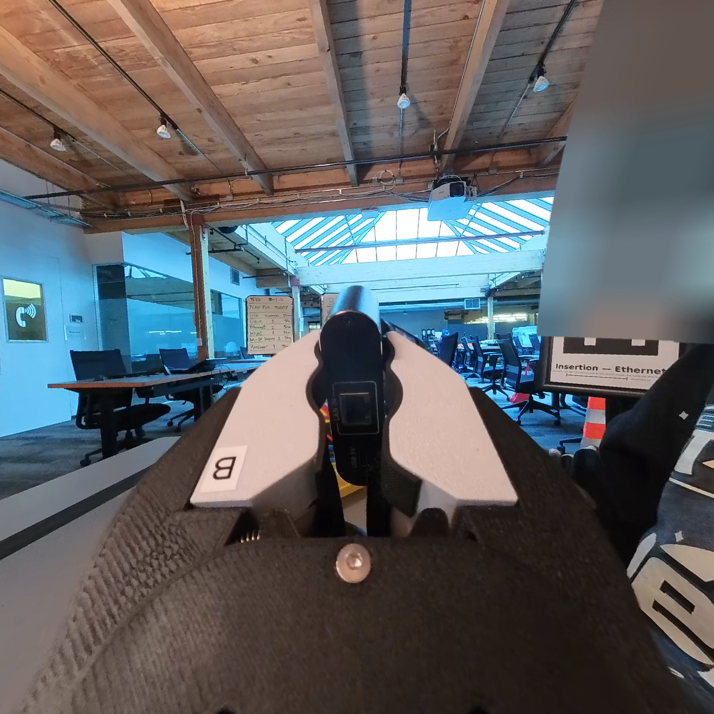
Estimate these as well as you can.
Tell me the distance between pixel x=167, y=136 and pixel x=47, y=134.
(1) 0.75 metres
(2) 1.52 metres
2
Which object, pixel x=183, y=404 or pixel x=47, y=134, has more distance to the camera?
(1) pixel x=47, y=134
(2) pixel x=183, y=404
2
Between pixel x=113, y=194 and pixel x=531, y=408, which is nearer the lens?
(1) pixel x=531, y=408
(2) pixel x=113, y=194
1
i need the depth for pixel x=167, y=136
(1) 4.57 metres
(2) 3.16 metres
2
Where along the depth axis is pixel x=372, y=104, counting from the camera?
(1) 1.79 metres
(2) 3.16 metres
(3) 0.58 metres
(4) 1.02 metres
2
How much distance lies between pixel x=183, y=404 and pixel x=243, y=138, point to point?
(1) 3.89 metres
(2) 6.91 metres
1
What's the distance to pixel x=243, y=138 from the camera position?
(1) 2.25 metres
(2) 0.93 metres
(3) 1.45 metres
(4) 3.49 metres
4
